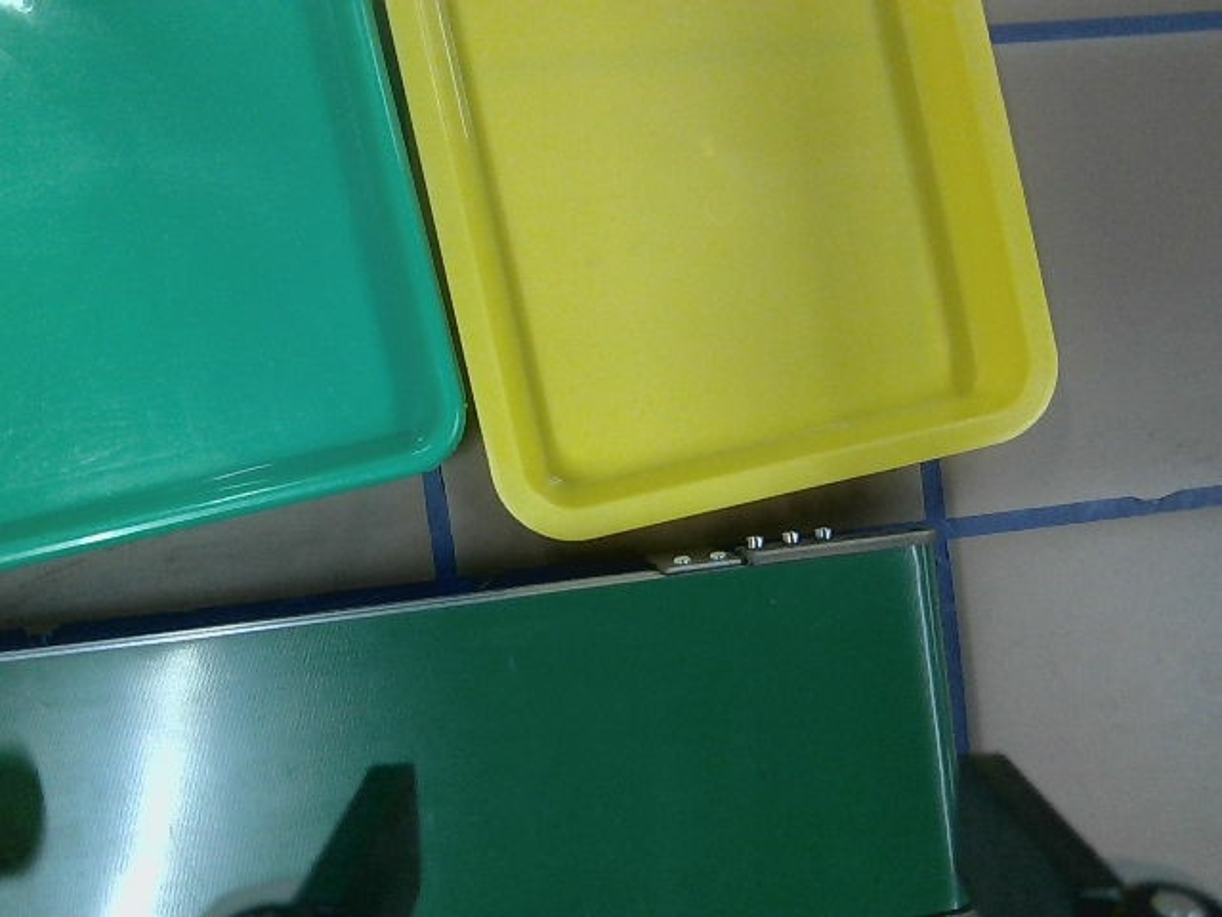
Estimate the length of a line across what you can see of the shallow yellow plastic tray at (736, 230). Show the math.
Real size: about 25.9 cm
Edge pixels: (449, 278), (1013, 152)
Size in the image = sqrt((1013 - 449)^2 + (278 - 152)^2) = 578 px
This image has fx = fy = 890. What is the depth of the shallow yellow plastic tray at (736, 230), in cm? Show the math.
Distance from the camera = focal length * real size / size in the image = 890 * 25.9 / 578 = 39.9 cm
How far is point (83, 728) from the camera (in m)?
0.335
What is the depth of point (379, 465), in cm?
38.7
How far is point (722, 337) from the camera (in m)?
0.422
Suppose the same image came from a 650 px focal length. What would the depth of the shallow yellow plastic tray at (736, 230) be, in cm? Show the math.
Distance from the camera = focal length * real size / size in the image = 650 * 25.9 / 578 = 29.1 cm
